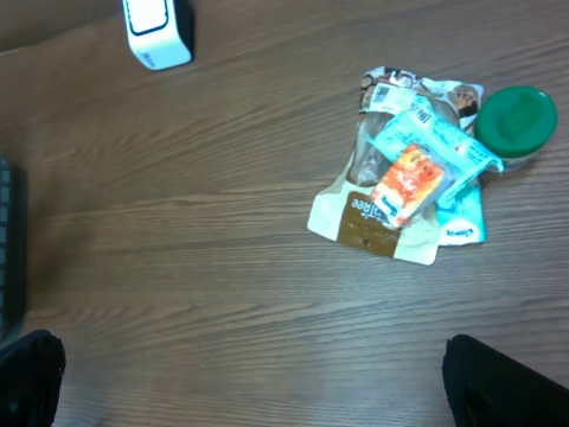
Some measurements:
To get my fingers lined up with the green cap at (516, 122), which way and how far do I move sideways?
Right by 23.9 centimeters
How far in front of the tool tip does the green cap at (516, 122) sit along the approach axis, ignoring sideways offset?
29.3 centimeters
